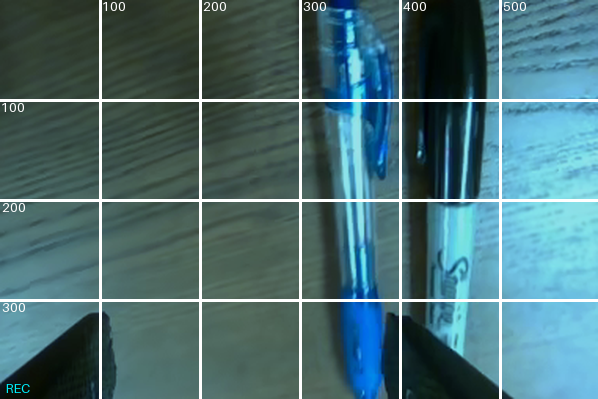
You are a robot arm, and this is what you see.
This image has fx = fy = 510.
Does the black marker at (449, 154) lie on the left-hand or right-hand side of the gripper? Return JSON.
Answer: {"estimate": "right"}
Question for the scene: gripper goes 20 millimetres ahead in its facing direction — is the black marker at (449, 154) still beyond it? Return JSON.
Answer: {"estimate": true}
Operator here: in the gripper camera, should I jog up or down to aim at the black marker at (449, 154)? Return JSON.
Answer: {"estimate": "up"}
